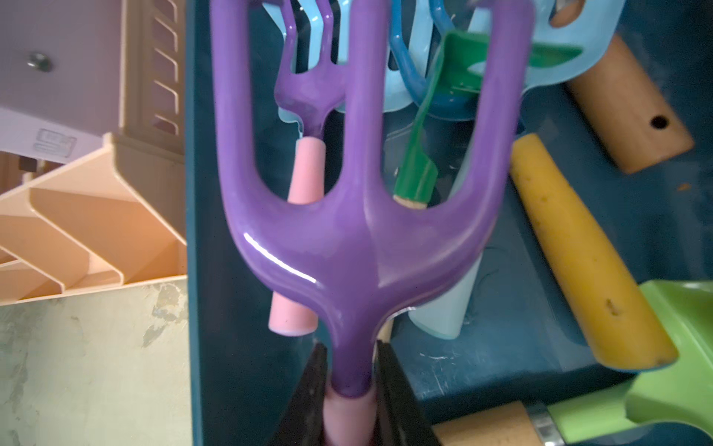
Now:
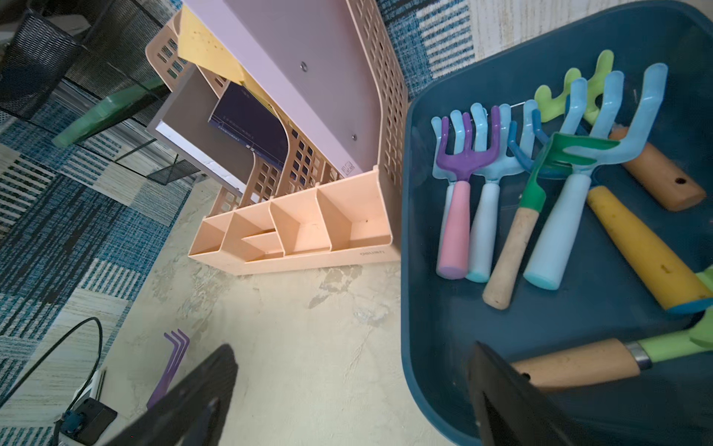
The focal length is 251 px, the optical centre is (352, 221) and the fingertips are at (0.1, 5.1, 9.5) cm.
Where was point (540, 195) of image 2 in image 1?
[427, 171]
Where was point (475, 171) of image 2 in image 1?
[337, 106]
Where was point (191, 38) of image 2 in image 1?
out of view
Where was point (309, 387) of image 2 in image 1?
out of view
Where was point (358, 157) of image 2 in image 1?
[72, 109]
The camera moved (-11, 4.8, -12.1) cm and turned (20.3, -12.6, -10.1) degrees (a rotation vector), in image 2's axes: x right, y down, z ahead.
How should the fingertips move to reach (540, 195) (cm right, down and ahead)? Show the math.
In image 1: (427, 171)
Lens distortion: small
Corrected for the turn = (427, 171) rotated by (-20.3, 12.6, 10.1) degrees = (493, 281)
Parallax in y = 281 - 195 = 86 px
Pixels from centre = 281 - 221 = 60 px
Depth = (focal length * move down - pixels from centre * move ahead) / parallax = (251 * 4.8 - 60 * (-12.1)) / 86 = (1204.8 - (-726)) / 86 = 1930.8 / 86 = 22.5 cm
Right of the camera ~ 17.0 cm
Down from the camera ~ -2.2 cm
From the fingertips = (right, down, depth) - fingertips = (17.0, -2.2, 22.5) - (0.1, 5.1, 9.5) = (16.9, -7.3, 13.0) cm
Between the fingers? no
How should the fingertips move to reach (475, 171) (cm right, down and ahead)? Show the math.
In image 1: (337, 106)
Lens distortion: small
Corrected for the turn = (337, 106) rotated by (-20.3, 12.6, 10.1) degrees = (403, 205)
Parallax in x = 403 - 475 = -72 px
Pixels from centre = 403 - 352 = 51 px
Depth = (focal length * move right - pixels from centre * move ahead) / parallax = (251 * (-11) - 51 * (-12.1)) / (-72) = (-2761 - (-617.1)) / (-72) = -2143.9 / (-72) = 29.8 cm
Right of the camera ~ 14.6 cm
Down from the camera ~ -5.5 cm
From the fingertips = (right, down, depth) - fingertips = (14.6, -5.5, 29.8) - (0.1, 5.1, 9.5) = (14.5, -10.6, 20.3) cm
Between the fingers? no
